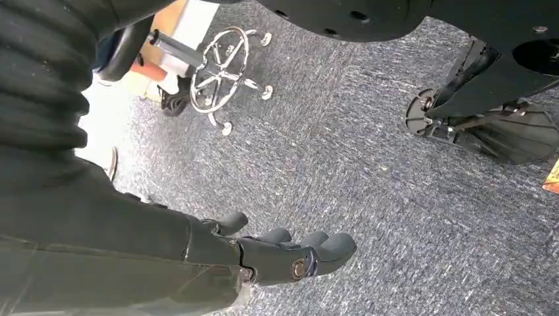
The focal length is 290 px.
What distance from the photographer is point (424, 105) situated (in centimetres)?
58.0

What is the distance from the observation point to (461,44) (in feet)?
1.986
